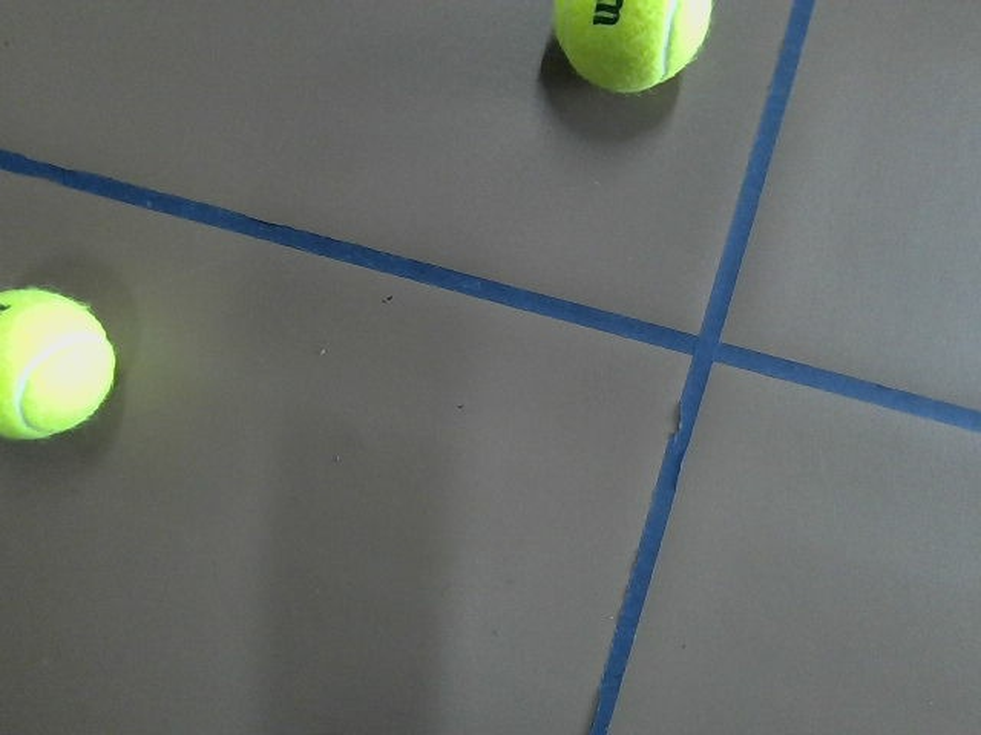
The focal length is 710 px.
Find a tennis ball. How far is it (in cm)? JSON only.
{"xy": [55, 351], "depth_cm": 30.6}
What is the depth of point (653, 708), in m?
0.354
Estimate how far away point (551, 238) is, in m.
0.350
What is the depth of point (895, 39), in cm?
34.2
